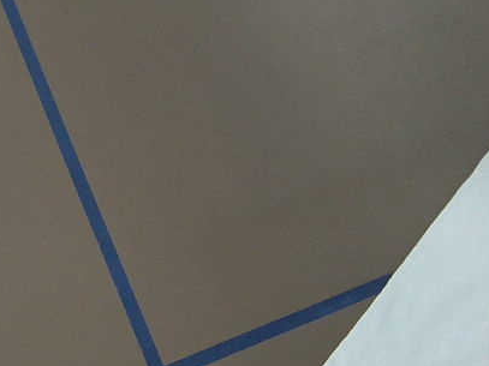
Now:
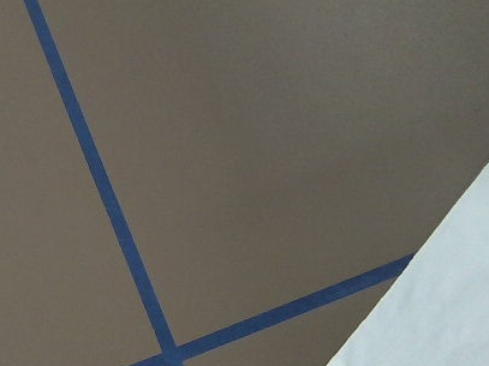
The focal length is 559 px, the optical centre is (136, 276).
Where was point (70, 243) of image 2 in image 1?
[60, 266]
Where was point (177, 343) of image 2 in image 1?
[164, 363]
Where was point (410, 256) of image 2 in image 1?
[389, 275]
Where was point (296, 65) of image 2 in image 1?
[276, 92]
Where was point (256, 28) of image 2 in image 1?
[237, 57]
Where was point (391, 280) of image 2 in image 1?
[370, 299]
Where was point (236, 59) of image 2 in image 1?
[218, 87]
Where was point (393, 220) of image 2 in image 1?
[371, 240]
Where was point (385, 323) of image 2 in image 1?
[365, 341]
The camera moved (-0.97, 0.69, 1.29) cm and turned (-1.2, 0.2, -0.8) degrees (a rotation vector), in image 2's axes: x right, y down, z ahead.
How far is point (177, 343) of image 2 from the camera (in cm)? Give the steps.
Match in image 1: (164, 363)
Lens distortion: small
With the camera's turn undone = (164, 363) rotated by (1.2, -0.2, 0.8) degrees = (161, 351)
Disparity in x = 161 - 177 = -16 px
Pixels from centre = 161 - 136 = 25 px
Depth = (focal length · move right - pixels from centre · move ahead) / disparity = (559 · (-0.97) - 25 · 1.29) / (-16) = (-542.23 - 32.25) / (-16) = -574.48 / (-16) = 35.9 cm
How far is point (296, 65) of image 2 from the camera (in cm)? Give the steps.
Match in image 1: (276, 92)
Lens distortion: small
With the camera's turn undone = (276, 92) rotated by (1.2, -0.2, 0.8) degrees = (278, 81)
Disparity in x = 278 - 296 = -18 px
Pixels from centre = 278 - 136 = 142 px
Depth = (focal length · move right - pixels from centre · move ahead) / disparity = (559 · (-0.97) - 142 · 1.29) / (-18) = (-542.23 - 183.18) / (-18) = -725.41 / (-18) = 40.3 cm
